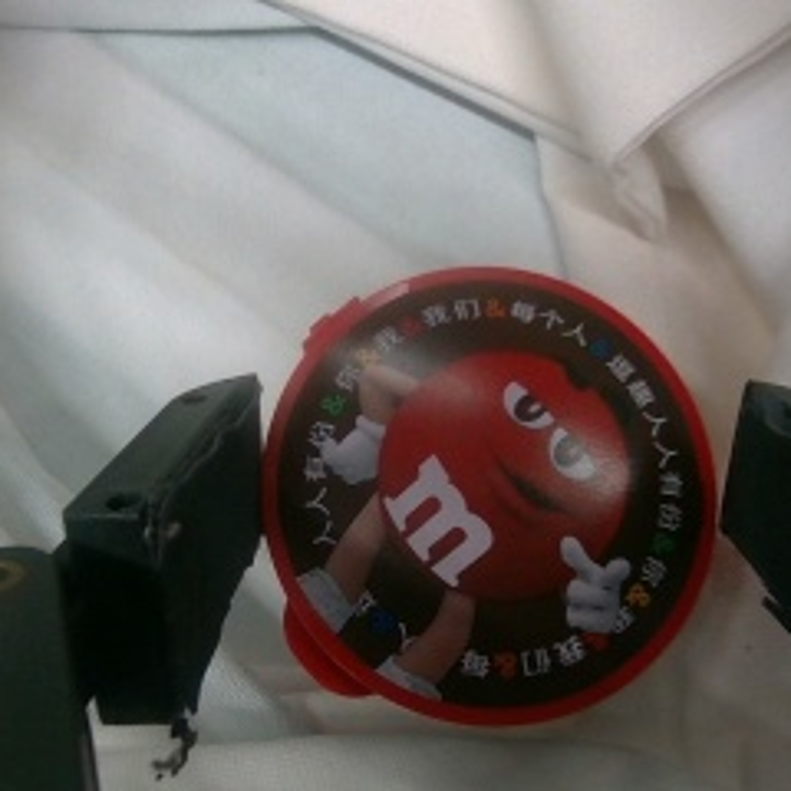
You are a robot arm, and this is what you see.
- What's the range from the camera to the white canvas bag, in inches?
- 7.1 inches
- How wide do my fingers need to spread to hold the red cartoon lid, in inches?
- 2.0 inches
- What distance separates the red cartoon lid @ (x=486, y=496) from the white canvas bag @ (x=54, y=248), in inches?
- 5.6 inches
